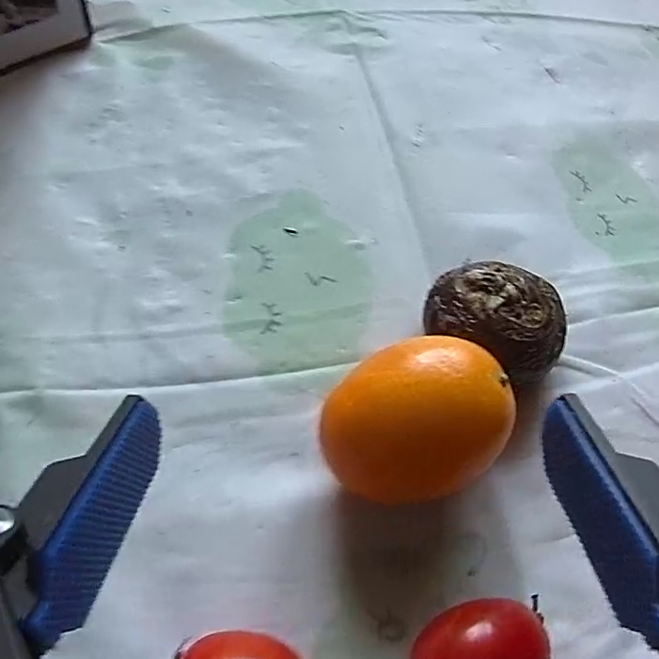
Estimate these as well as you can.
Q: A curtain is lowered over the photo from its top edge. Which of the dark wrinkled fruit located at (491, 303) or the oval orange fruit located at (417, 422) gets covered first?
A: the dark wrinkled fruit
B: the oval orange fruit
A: A: the dark wrinkled fruit
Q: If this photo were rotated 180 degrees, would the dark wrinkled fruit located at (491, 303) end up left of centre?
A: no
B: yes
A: B: yes
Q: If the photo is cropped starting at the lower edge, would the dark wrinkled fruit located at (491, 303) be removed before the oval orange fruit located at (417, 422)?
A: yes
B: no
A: B: no
